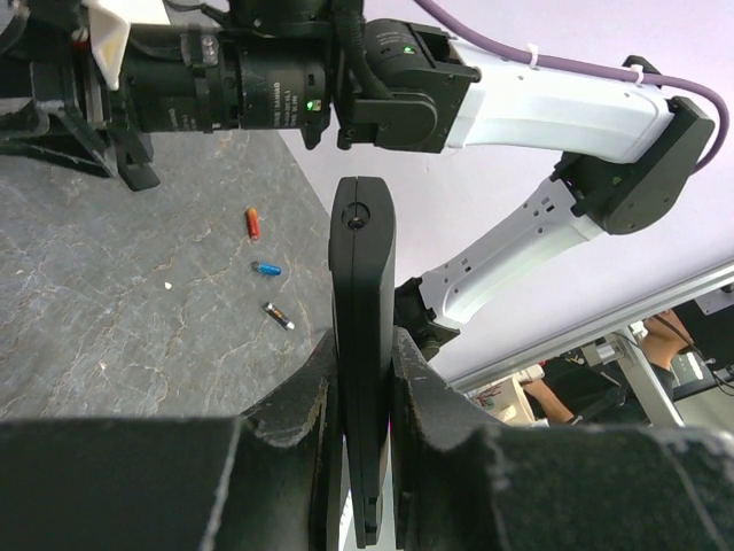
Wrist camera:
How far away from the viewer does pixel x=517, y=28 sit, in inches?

Somewhere near 28.1 in.

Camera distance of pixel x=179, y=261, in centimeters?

Around 39.8 cm.

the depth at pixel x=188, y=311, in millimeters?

That's 377 mm.

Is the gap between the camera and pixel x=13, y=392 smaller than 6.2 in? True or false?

false

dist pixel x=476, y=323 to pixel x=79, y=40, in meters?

0.773 m or so.

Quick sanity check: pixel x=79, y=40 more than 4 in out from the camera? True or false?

true

